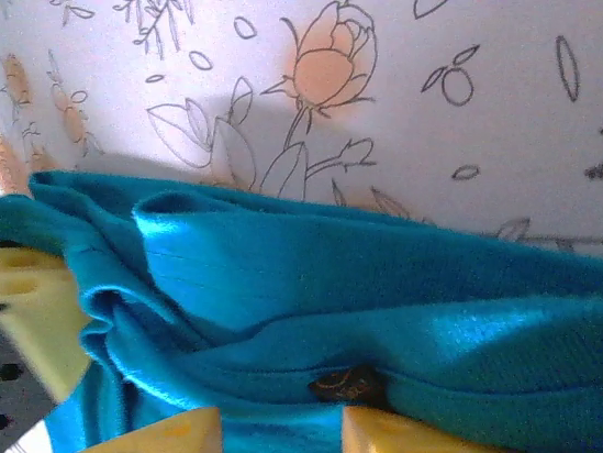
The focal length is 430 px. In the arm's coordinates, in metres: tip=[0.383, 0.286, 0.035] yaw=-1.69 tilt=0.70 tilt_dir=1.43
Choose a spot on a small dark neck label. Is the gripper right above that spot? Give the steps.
Small dark neck label: at (345, 385)
Spot straight below the gripper: (291, 423)
Offset right in the image ≈ 0.011 m
Offset up in the image ≈ 0.014 m
Image right, in the arm's axes = (cos(yaw), sin(yaw)) = (cos(-1.69), sin(-1.69)) = (-0.119, -0.993)
Image up, in the arm's axes = (-sin(yaw), cos(yaw)) = (0.993, -0.119)
Move = offset right × image right + offset up × image up = 0.011 × (-0.119, -0.993) + 0.014 × (0.993, -0.119) = (0.013, -0.013) m
Goal = tip + move = (0.383, 0.286) + (0.013, -0.013) = (0.396, 0.273) m
Length of the move = √(0.013² + (-0.013)²) = 0.018 m
Lined up (within 0.02 m)? 0.018 < 0.02, so yes
